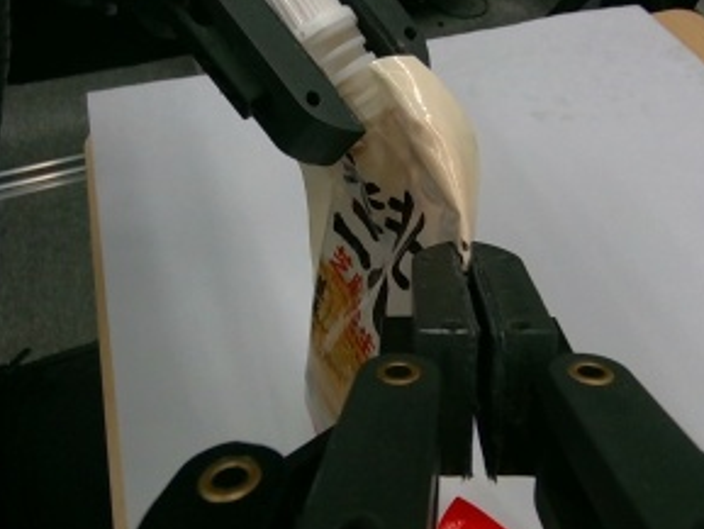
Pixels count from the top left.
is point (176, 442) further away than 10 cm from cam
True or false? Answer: true
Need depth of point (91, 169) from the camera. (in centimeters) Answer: 38.6
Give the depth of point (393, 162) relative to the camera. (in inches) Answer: 4.0
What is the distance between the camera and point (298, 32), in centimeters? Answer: 11.0
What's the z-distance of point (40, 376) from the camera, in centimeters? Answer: 42.4
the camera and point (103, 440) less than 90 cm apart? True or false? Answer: true
